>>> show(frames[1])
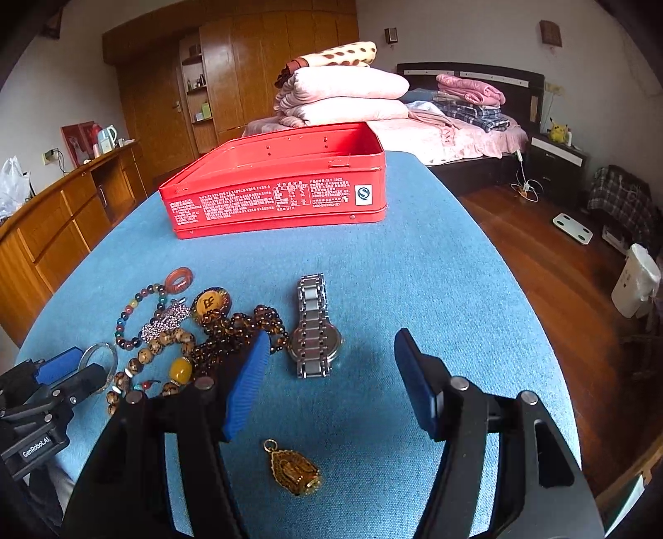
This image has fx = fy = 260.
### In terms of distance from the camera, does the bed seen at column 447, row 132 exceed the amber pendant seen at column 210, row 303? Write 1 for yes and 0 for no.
1

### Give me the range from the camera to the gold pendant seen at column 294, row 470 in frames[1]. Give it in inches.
3 inches.

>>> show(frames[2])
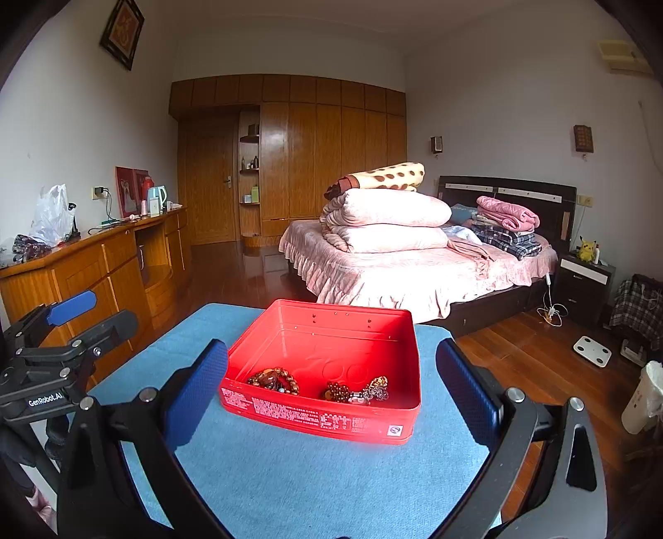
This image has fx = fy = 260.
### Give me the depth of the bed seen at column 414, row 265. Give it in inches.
44 inches.

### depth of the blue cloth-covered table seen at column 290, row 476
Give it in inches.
8 inches.

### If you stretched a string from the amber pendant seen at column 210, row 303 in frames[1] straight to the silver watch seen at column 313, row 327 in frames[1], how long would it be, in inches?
3 inches.

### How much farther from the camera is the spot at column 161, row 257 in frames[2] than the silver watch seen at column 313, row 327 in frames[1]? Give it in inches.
62 inches.

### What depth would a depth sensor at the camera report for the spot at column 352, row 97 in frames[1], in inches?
41 inches.

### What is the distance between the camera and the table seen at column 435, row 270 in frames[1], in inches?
7 inches.

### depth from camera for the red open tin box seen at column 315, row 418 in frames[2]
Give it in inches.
10 inches.

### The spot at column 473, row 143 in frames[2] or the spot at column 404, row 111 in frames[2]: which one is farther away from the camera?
The spot at column 404, row 111 in frames[2].

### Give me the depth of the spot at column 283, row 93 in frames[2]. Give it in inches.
115 inches.

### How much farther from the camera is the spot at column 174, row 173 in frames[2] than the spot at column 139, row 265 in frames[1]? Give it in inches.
115 inches.

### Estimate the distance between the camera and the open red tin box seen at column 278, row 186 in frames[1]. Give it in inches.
9 inches.

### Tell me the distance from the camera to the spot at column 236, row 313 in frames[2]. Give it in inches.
22 inches.

